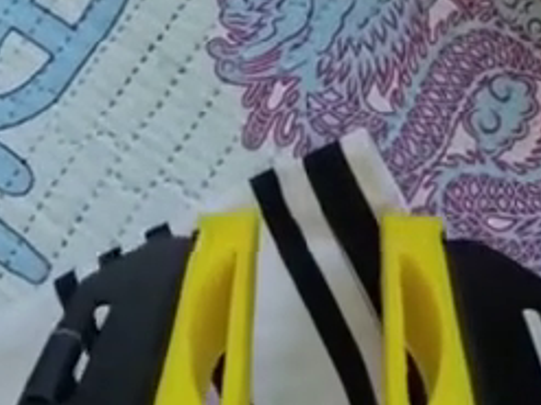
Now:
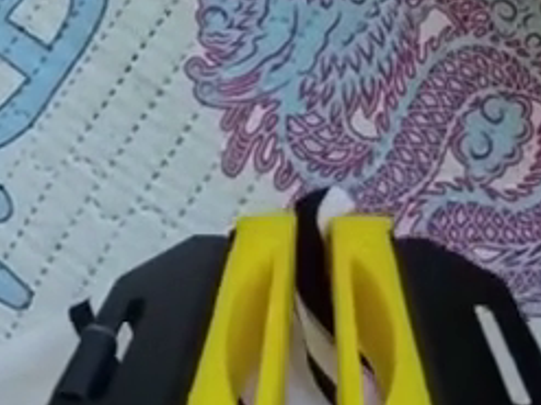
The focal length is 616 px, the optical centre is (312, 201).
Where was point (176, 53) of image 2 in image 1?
[198, 34]
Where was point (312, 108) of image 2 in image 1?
[329, 85]
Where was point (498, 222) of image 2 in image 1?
[509, 193]
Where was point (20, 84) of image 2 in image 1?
[45, 62]
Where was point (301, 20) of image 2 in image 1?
[317, 5]
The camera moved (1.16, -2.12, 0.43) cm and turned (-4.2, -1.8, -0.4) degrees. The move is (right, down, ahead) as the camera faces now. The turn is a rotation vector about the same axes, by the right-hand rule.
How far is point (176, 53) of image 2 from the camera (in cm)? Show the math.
Match in image 1: (198, 34)
Lens distortion: small
Without the rotation = (198, 34) rotated by (4.2, 1.8, 0.4) degrees = (217, -15)
Parallax in y = -15 - 53 = -68 px
Pixels from centre = -15 - 201 = -216 px
Depth = (focal length * move down - pixels from centre * move ahead) / parallax = (616 * (-2.12) - (-216) * 0.43) / (-68) = (-1305.92 - (-92.88)) / (-68) = -1213.04 / (-68) = 17.8 cm
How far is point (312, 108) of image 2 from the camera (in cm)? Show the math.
Match in image 1: (329, 85)
Lens distortion: small
Without the rotation = (329, 85) rotated by (4.2, 1.8, 0.4) degrees = (350, 37)
Parallax in y = 37 - 108 = -71 px
Pixels from centre = 37 - 201 = -164 px
Depth = (focal length * move down - pixels from centre * move ahead) / parallax = (616 * (-2.12) - (-164) * 0.43) / (-71) = (-1305.92 - (-70.52)) / (-71) = -1235.4 / (-71) = 17.4 cm
